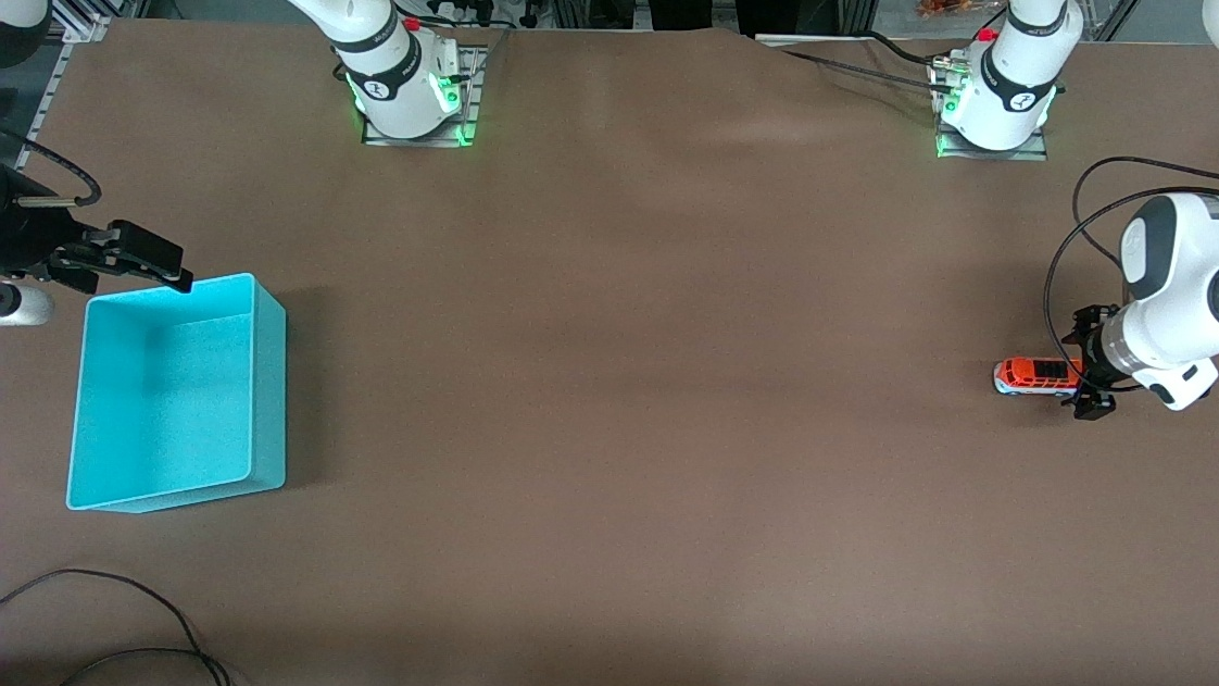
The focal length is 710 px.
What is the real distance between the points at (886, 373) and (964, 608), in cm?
36.2
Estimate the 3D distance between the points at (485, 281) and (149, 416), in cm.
54.8
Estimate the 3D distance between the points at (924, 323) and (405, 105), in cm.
93.7
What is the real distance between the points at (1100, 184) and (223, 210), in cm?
150.4
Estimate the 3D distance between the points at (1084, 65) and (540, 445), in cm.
119.1
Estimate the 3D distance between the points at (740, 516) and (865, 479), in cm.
19.6
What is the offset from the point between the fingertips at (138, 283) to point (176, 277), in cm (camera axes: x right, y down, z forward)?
5.5, -0.1, -2.5
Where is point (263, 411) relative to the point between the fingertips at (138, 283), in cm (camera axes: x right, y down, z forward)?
-10.4, 13.3, 36.6
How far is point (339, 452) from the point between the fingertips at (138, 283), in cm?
44.5
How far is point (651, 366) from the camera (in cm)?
112.0
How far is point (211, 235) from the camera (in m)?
1.20
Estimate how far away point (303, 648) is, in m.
0.98
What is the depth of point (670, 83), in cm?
127.9
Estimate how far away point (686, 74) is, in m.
1.29
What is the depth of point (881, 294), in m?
1.16
